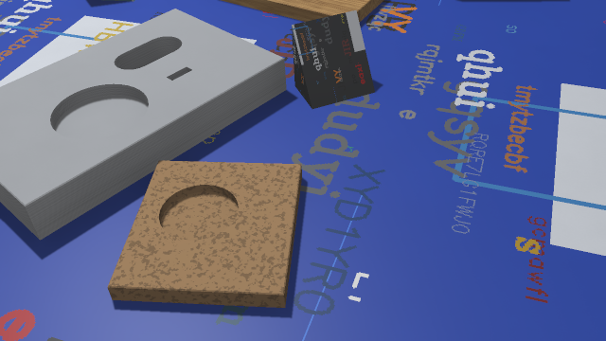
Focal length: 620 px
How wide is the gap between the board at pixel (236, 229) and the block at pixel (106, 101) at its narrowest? 0.2 inches
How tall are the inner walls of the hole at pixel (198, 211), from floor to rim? 0.2 inches
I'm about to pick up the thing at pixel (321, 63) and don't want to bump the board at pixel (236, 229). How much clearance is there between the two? 2.5 inches
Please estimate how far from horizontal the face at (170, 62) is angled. 0°
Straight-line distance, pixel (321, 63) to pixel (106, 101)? 5.1 inches
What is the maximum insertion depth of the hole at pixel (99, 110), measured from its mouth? 0.3 inches
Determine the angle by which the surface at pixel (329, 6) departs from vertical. 90°
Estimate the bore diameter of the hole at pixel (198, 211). 1.5 inches
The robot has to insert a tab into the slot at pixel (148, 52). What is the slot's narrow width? 0.9 inches
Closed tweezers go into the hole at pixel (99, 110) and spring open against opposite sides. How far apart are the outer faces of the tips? 2.1 inches
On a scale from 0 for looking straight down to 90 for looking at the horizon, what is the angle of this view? 49°
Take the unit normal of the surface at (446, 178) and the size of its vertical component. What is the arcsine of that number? 90°
